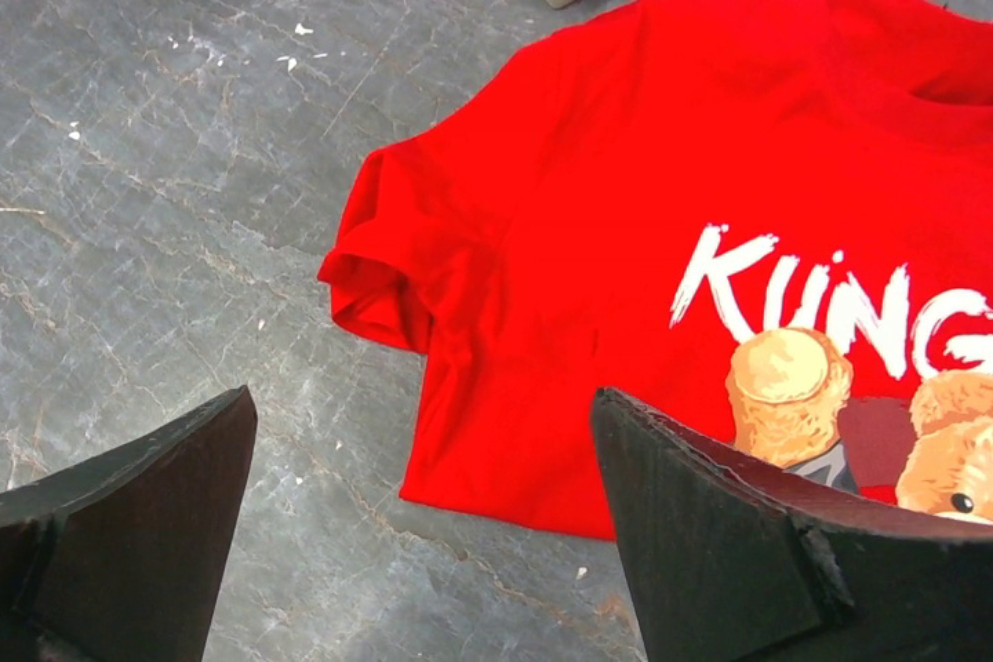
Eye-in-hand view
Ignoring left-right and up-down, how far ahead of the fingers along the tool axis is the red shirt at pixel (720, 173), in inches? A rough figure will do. 7 inches more.
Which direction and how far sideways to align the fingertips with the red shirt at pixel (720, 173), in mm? 154 millimetres right or so.
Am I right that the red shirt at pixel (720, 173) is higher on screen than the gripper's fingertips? Yes.
